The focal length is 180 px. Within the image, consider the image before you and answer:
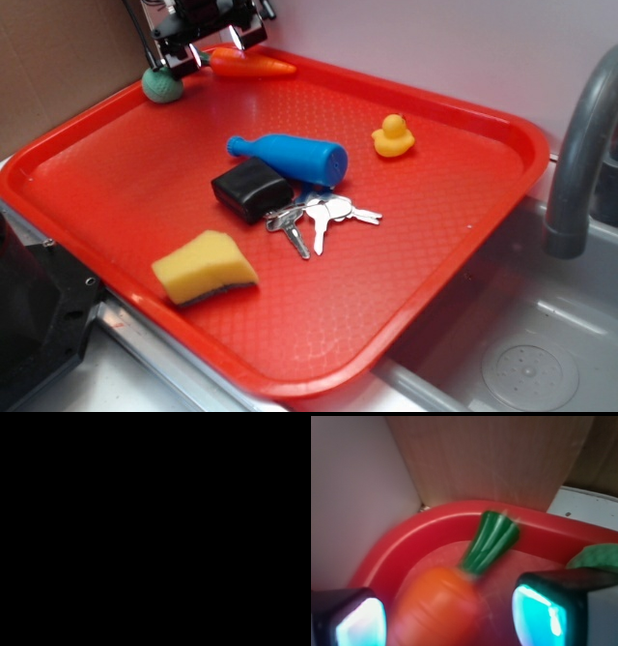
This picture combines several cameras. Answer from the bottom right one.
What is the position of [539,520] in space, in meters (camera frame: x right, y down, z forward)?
(0.034, -0.005, 0.083)

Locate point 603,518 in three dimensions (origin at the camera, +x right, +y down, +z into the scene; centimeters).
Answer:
(8.4, -0.8, 10.6)

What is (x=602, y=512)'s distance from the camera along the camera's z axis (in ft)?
0.36

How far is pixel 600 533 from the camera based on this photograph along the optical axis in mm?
78

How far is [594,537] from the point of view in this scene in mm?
78

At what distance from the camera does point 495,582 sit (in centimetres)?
9.0

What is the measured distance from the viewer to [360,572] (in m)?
0.08

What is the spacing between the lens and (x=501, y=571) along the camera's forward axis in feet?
0.30

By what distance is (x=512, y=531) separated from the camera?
0.08m

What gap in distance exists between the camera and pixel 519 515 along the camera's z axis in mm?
85

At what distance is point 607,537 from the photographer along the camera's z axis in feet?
0.25
